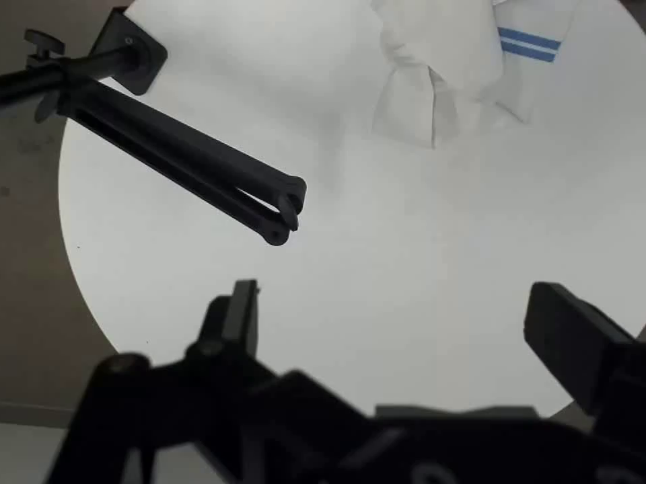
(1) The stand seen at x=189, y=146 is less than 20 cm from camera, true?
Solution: No.
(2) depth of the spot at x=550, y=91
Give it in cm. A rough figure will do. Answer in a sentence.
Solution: The estimated depth of the spot at x=550, y=91 from the camera is 63 cm.
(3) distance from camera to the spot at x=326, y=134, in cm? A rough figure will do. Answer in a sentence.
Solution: In this image, the depth of the spot at x=326, y=134 is roughly 68 cm.
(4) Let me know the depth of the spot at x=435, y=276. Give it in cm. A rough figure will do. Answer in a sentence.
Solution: The spot at x=435, y=276 sits 76 cm from the camera.
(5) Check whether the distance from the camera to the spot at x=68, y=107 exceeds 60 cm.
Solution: No.
